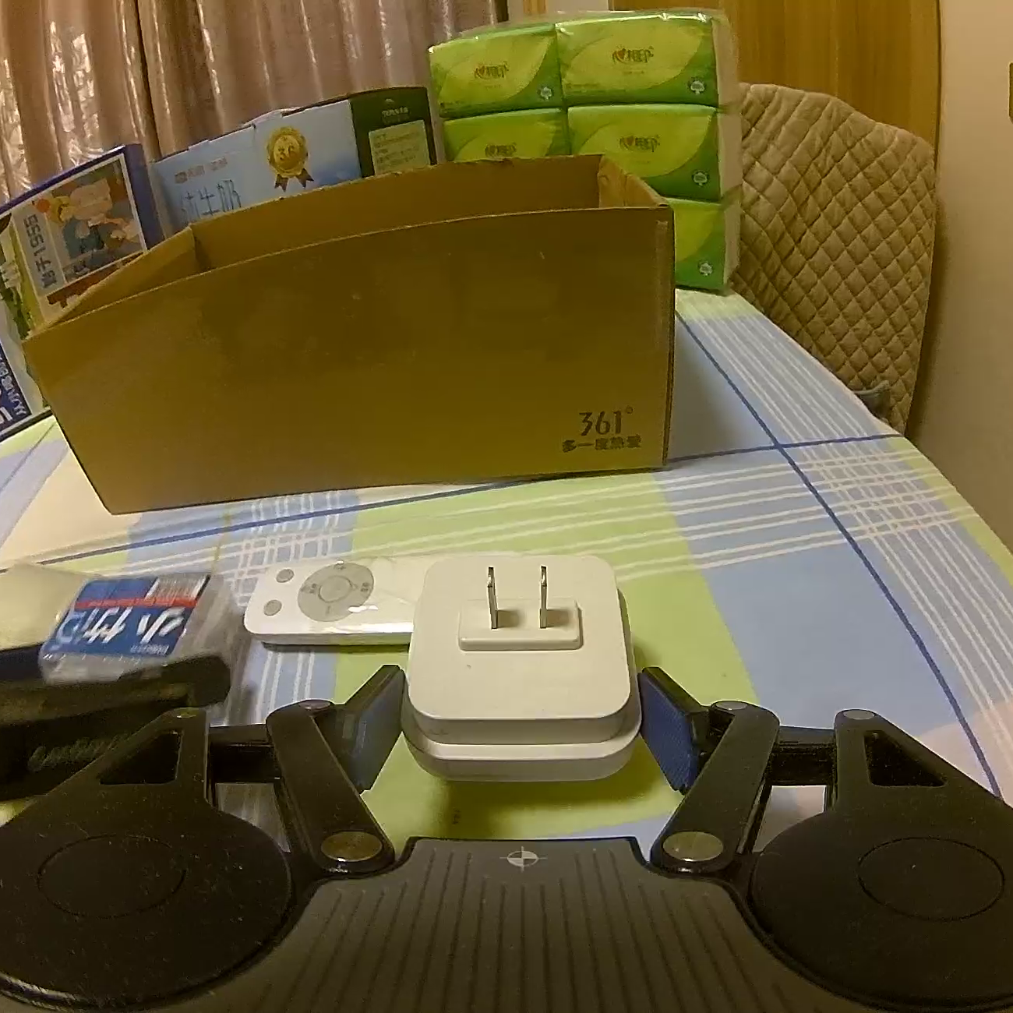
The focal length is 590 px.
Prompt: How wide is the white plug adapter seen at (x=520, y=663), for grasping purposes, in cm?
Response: 5.0 cm.

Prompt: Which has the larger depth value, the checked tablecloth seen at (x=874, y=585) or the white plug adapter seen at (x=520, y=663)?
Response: The checked tablecloth.

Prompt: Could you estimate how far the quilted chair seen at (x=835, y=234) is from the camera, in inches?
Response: 22.3 in.

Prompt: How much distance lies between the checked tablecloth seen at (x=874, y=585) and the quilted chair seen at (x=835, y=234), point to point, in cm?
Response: 57.9 cm.

